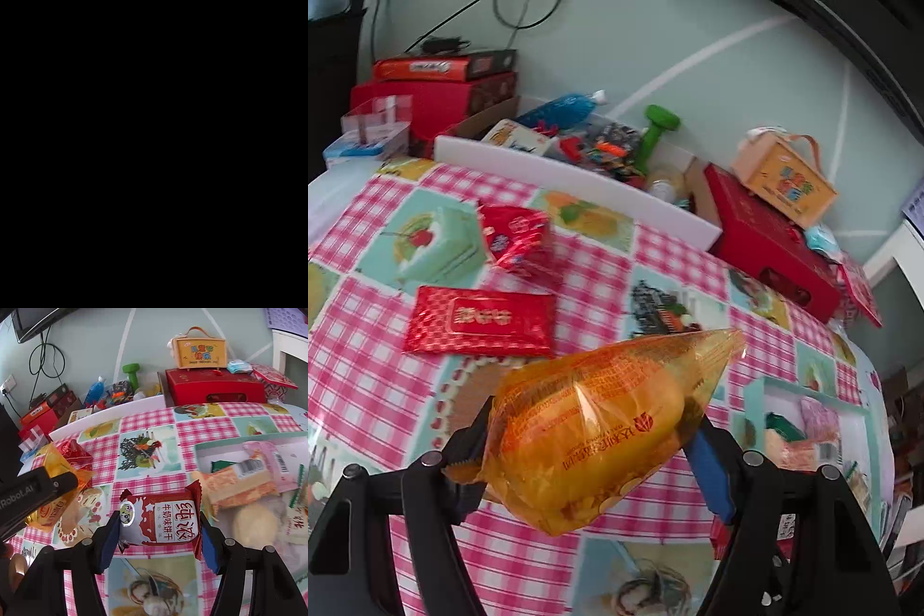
What is the distance between the camera and the orange pack @ (x=599, y=423)?
Answer: 78 millimeters
How much more depth does pixel (x=745, y=329) have than pixel (x=710, y=416)?
Answer: 75 millimeters
Pixel (x=406, y=434) and pixel (x=451, y=198): which of them is farther from the lens?
Answer: pixel (x=451, y=198)
170 millimeters — is pixel (x=540, y=371) closer than that to the camera? Write 1 for yes and 0 for no.
Answer: 1
Depth to pixel (x=550, y=303), please.
Answer: 232 millimeters
